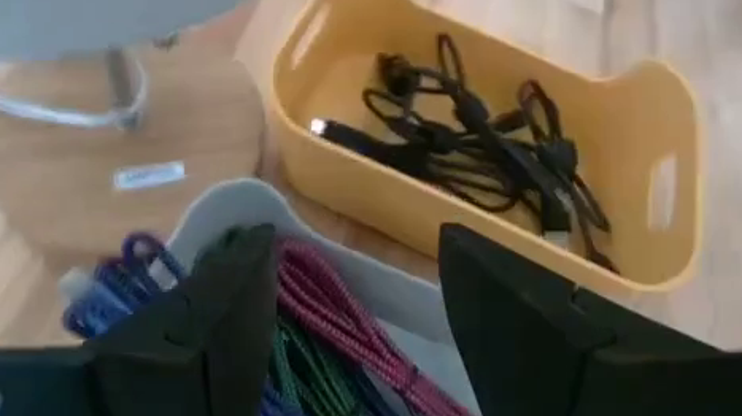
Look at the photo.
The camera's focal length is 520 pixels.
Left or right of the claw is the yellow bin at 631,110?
right
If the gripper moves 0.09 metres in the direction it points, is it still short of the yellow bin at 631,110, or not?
yep
